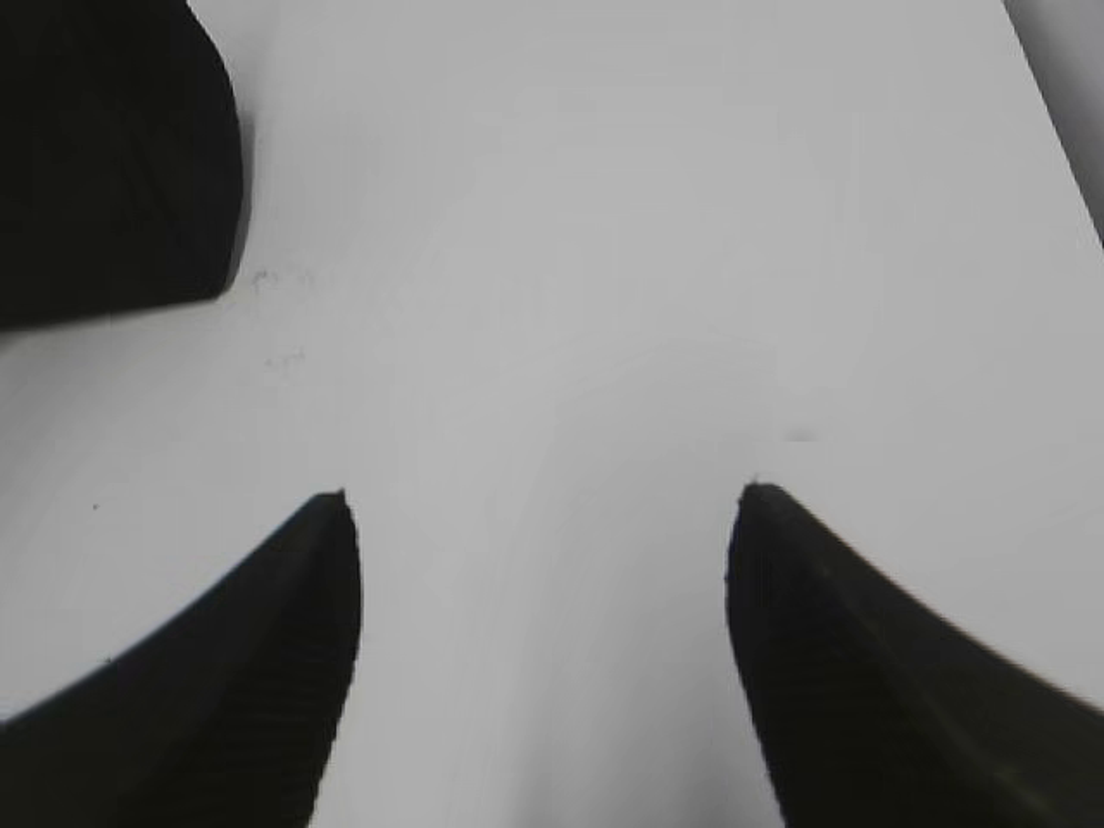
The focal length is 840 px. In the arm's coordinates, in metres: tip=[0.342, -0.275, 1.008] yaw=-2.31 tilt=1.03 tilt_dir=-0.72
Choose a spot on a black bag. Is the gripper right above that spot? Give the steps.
Black bag: at (121, 181)
Where the gripper would land: (559, 811)
Gap right in the picture ≈ -0.195 m
Gap up in the picture ≈ 0.251 m
Picture right, in the arm's axes = (cos(yaw), sin(yaw)) = (cos(-2.31), sin(-2.31)) = (-0.674, -0.739)
Picture up, in the arm's axes = (-sin(yaw), cos(yaw)) = (0.739, -0.674)
Move = gap right × picture right + gap up × picture up = -0.195 × (-0.674, -0.739) + 0.251 × (0.739, -0.674) = (0.317, -0.025) m
Goal = tip + move = (0.342, -0.275) + (0.317, -0.025) = (0.659, -0.300) m
Distance to move = √(0.317² + (-0.025)²) = 0.318 m
Lined up (within 0.02 m)? 0.318 ≥ 0.02, so no
